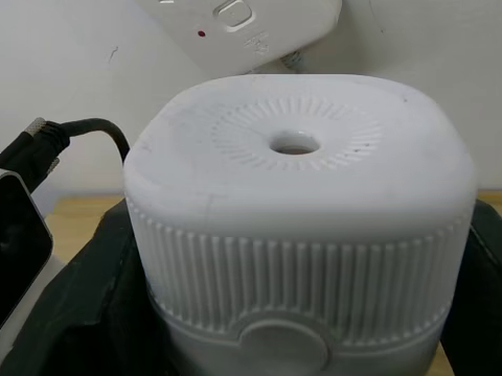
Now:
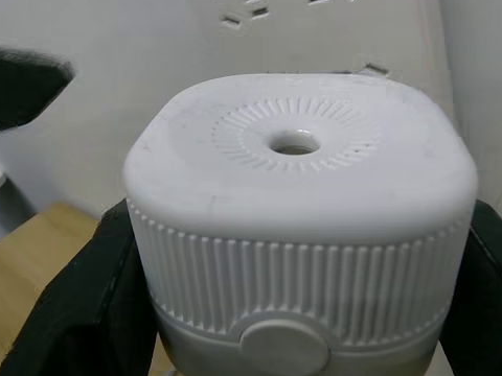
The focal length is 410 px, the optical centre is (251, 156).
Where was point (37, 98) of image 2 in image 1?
moved
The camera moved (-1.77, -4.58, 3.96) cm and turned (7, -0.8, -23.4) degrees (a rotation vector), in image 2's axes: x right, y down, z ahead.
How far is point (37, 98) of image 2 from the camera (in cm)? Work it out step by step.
Same point in image 1: it moved, so can't triangulate
Depth by eye: about 13.8 cm
